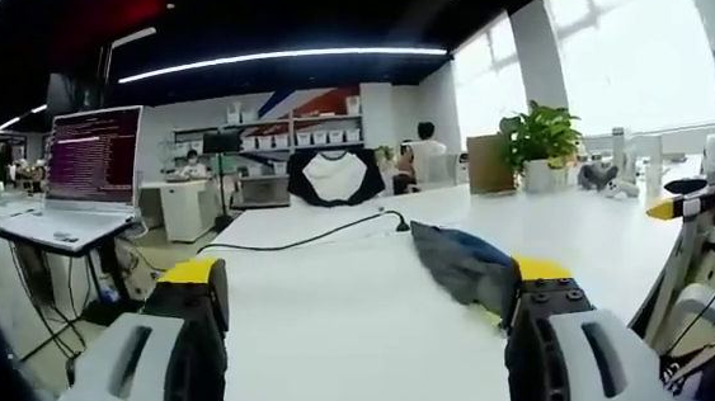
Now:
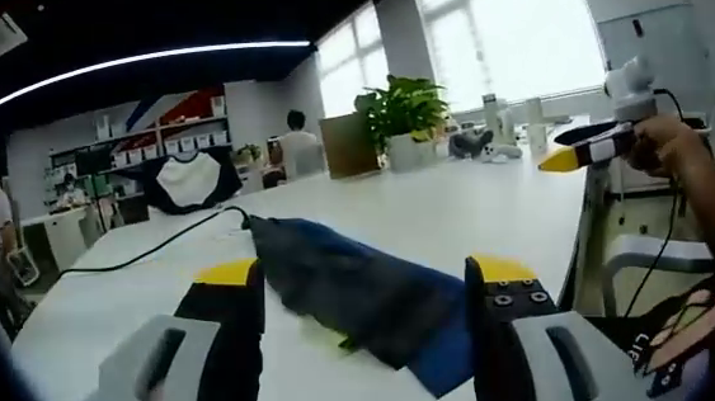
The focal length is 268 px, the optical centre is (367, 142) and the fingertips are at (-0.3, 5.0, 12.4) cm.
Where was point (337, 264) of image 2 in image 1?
[494, 270]
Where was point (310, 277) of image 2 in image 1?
[476, 278]
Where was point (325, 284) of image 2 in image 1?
[489, 285]
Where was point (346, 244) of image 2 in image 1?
[499, 255]
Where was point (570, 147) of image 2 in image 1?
[671, 199]
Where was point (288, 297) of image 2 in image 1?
[458, 291]
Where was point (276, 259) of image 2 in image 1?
[439, 261]
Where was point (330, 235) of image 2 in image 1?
[486, 247]
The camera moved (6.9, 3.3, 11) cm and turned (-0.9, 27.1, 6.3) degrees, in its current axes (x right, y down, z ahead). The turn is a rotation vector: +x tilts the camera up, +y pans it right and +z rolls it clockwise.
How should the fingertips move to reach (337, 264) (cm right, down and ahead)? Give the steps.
Match in image 1: (494, 270)
Lens distortion: too large to triangulate
Depth by eye ≈ 27.5 cm
Right of the camera ≈ -3.4 cm
Down from the camera ≈ 13.6 cm
From the fingertips = (right, down, depth) − fingertips = (-3.4, 13.6, 27.5) − (-0.3, 5.0, 12.4) = (-3.1, 8.6, 15.1) cm
Between the fingers? no
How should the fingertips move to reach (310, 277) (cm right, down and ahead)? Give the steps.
Match in image 1: (476, 278)
Lens distortion: too large to triangulate
Depth by eye ≈ 25.9 cm
Right of the camera ≈ -6.2 cm
Down from the camera ≈ 14.6 cm
From the fingertips = (right, down, depth) − fingertips = (-6.2, 14.6, 25.9) − (-0.3, 5.0, 12.4) = (-5.9, 9.6, 13.5) cm
Between the fingers? no
